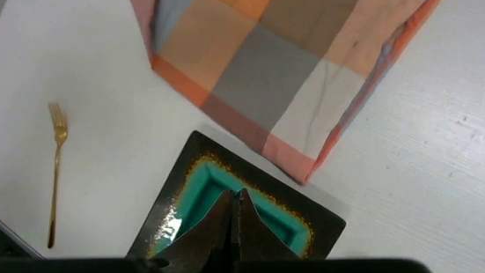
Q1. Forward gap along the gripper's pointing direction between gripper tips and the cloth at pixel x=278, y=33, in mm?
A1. About 292 mm, forward only.

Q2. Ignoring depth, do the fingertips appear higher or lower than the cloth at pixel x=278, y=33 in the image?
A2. In the image, the fingertips appear lower than the cloth at pixel x=278, y=33.

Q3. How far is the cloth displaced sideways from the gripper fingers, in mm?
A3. That's 43 mm right.

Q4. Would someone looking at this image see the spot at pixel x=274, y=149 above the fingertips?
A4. Yes.

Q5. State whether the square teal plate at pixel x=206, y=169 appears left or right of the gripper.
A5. Confirmed: left.

